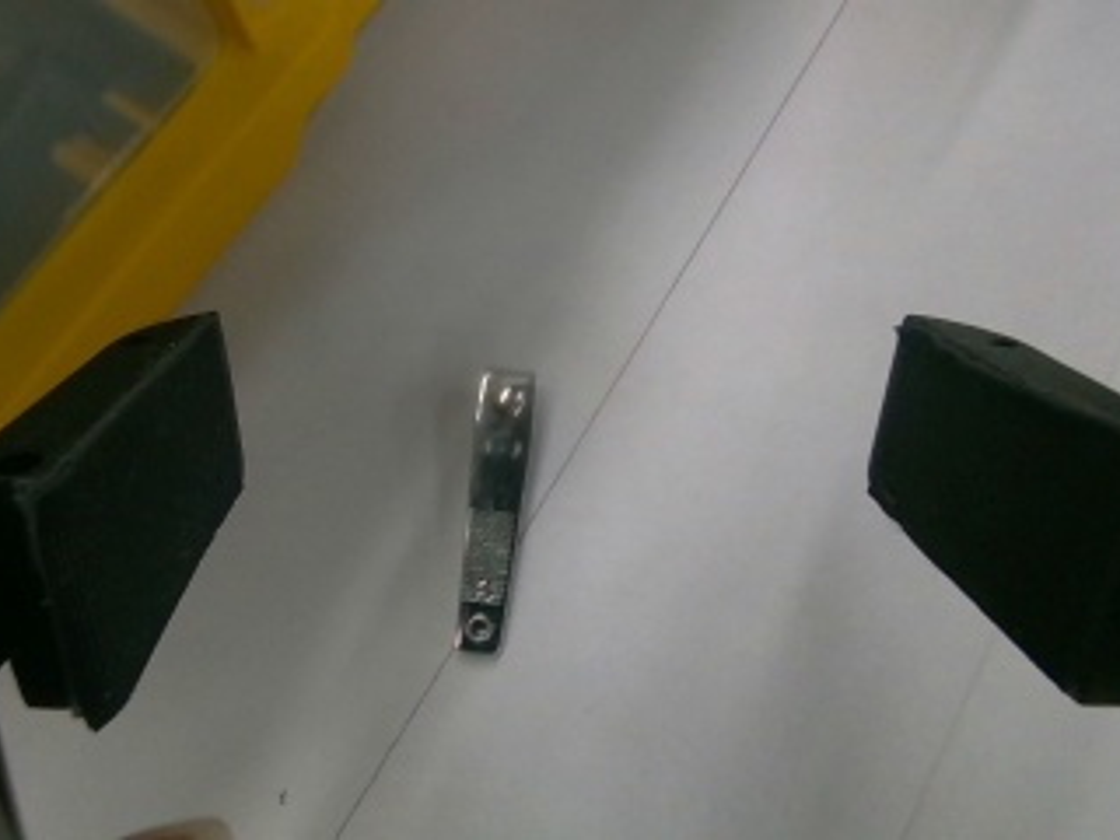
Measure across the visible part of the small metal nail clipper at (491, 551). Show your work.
True span ≈ 5.9 cm
Opposite edges: (483, 653), (507, 374)
Span in the image = √((507 − 483)² + (653 − 374)²) = 280 px
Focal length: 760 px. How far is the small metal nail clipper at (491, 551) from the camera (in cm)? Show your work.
Distance from the camera = focal length × true span / span in the image = 760 × 5.9 / 280 = 16.0 cm
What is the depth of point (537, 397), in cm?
16.8
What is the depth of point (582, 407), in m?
0.17
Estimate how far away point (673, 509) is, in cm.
16.1
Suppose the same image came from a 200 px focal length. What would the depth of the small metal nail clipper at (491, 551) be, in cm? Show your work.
Distance from the camera = focal length × true span / span in the image = 200 × 5.9 / 280 = 4.2 cm
